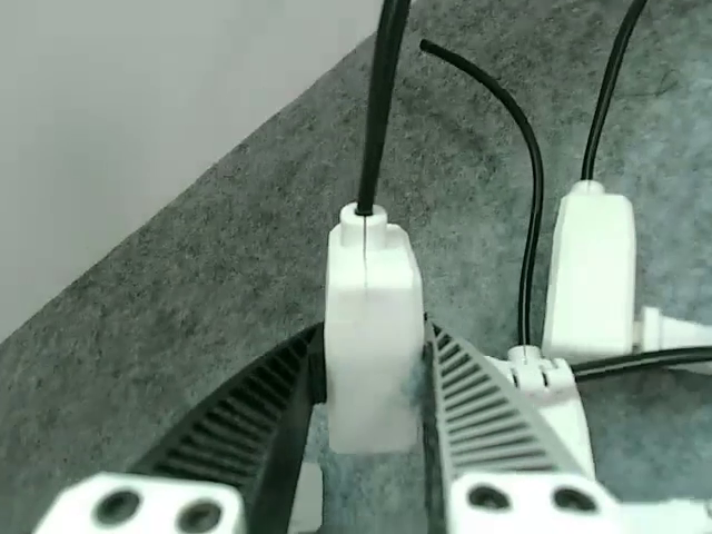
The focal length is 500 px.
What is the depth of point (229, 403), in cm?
9.7
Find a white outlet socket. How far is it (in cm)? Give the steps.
Pixel: (372, 323)
Edges: (324, 328), (423, 328)
Apparent size = 423 − 324 = 99 px
True size ≈ 2.3 cm
Distance = focal length × true size / apparent size = 500 × 2.3 / 99 = 11.6 cm
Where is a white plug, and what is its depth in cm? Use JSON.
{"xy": [668, 335], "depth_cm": 12.4}
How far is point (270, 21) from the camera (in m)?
0.209
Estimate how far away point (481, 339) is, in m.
0.163
